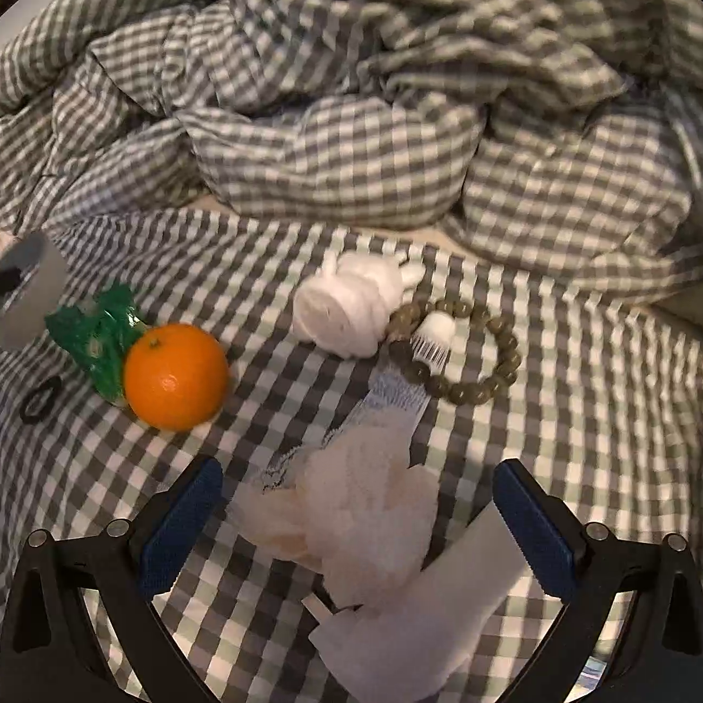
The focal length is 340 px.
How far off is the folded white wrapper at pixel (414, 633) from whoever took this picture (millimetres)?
79 millimetres
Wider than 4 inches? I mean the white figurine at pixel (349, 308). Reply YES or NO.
NO
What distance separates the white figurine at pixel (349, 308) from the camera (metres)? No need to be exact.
0.16 metres
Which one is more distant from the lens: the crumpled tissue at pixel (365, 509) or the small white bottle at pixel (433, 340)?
The small white bottle
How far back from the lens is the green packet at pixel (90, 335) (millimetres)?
152 millimetres
